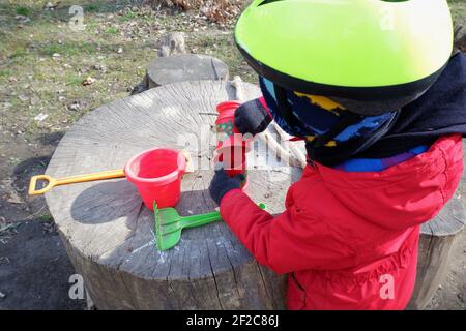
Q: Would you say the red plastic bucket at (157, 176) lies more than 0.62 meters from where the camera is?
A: Yes.
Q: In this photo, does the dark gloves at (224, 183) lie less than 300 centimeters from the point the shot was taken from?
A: Yes.
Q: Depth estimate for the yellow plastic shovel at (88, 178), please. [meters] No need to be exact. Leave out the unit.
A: 1.40
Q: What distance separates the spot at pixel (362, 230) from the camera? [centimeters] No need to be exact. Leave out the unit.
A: 112
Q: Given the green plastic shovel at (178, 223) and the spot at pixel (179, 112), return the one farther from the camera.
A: spot at pixel (179, 112)
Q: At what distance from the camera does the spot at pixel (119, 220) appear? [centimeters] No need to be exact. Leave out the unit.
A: 132
